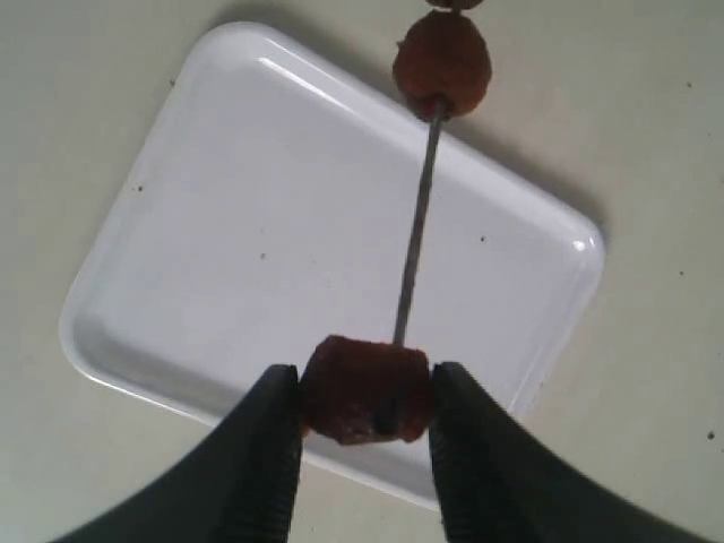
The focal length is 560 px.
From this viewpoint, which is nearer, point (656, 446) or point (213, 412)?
point (213, 412)

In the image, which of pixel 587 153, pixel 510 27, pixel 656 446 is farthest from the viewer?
pixel 656 446

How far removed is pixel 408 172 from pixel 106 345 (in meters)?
0.18

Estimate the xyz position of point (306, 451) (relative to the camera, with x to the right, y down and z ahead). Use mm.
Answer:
(-30, 113, 313)

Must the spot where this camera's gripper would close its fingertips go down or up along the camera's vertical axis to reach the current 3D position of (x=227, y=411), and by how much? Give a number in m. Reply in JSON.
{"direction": "down", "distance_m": 0.054}

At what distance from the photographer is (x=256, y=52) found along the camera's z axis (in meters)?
0.28

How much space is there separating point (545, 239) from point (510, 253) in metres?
0.02

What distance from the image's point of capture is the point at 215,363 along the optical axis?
0.985 ft

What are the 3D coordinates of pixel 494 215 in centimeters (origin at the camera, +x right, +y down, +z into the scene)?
(7.9, -2.0, 32.6)

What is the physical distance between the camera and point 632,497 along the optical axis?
37.9 cm

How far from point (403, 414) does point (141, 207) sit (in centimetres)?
21.5

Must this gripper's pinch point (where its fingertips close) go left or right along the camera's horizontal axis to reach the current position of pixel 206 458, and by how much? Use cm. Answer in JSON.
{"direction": "left", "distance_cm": 2.4}

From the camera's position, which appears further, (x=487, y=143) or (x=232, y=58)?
(x=487, y=143)

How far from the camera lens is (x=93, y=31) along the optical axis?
266 millimetres

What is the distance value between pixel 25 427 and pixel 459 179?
26.2 centimetres

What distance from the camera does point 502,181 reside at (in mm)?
319

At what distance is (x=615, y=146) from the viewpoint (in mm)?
341

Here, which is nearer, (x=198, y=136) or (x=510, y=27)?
(x=198, y=136)

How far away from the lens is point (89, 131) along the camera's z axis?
0.890 feet

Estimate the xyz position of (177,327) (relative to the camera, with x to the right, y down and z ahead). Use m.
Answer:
(-0.096, 0.041, 0.293)

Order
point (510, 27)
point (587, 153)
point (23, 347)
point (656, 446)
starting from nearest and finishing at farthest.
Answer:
point (23, 347), point (510, 27), point (587, 153), point (656, 446)

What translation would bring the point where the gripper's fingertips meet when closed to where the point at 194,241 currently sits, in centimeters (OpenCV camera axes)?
(-8.7, -3.8, 16.9)

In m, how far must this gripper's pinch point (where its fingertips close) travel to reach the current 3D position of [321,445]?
0.21

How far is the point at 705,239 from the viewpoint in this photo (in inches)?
14.37

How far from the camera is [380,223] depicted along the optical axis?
31.1cm

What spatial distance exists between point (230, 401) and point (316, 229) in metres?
0.10
